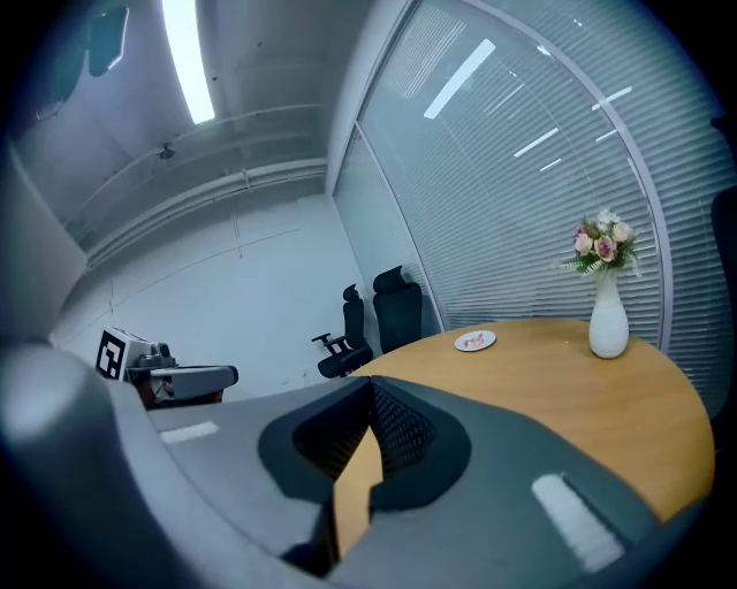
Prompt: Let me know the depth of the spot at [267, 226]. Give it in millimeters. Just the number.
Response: 2003

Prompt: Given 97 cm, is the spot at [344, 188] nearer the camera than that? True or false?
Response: False

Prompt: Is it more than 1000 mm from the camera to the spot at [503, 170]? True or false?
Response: False

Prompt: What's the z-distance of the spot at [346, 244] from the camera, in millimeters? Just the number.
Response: 2221

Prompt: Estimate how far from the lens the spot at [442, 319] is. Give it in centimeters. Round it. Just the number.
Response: 108

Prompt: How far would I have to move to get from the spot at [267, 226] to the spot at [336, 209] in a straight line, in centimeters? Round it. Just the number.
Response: 94

